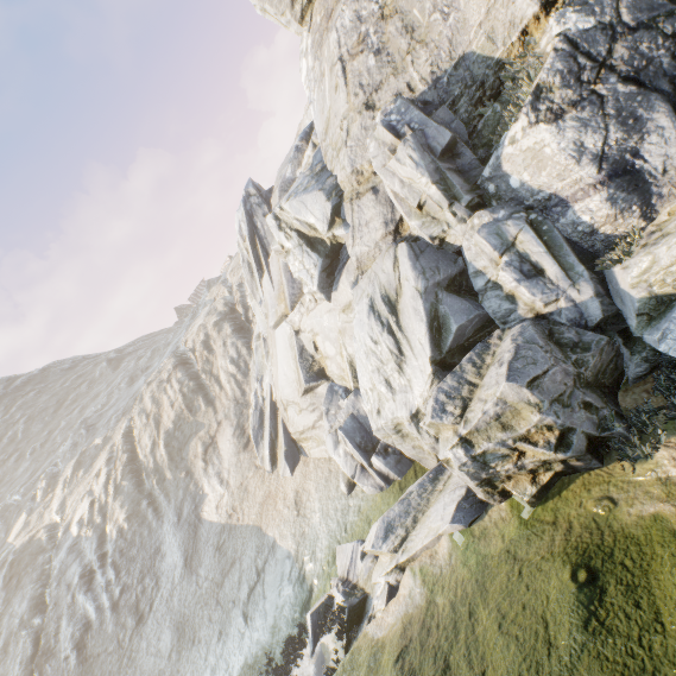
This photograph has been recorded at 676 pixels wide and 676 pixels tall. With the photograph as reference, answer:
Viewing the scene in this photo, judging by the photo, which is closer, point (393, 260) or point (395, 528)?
point (395, 528)

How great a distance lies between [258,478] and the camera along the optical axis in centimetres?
2267

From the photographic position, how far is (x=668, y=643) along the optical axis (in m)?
4.31

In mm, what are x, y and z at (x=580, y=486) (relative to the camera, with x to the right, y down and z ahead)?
(4487, 2755, 6838)

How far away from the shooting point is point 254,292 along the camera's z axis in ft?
82.0

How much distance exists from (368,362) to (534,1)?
9.64 metres

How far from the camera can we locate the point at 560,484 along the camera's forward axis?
23.8ft

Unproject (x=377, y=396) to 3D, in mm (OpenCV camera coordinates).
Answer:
(1267, 1882, 12100)

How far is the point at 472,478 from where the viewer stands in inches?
309

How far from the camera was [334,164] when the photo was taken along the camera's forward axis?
50.2 ft

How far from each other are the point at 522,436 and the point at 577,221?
15.8ft

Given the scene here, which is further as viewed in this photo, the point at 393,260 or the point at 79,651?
the point at 79,651

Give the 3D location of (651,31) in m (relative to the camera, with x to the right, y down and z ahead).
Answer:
(5.93, -5.78, 7.13)

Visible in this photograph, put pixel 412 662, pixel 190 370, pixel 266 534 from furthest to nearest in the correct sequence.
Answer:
pixel 190 370, pixel 266 534, pixel 412 662

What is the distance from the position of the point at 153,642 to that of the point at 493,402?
966 inches

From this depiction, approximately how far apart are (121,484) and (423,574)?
33021mm

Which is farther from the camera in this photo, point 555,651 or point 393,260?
point 393,260

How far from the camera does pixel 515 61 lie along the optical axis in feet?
29.0

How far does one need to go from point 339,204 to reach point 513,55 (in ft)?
24.0

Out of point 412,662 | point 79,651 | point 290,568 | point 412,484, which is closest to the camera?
point 412,662

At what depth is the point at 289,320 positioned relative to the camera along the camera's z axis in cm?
1975

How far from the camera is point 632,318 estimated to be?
702cm

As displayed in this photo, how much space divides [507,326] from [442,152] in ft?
15.7
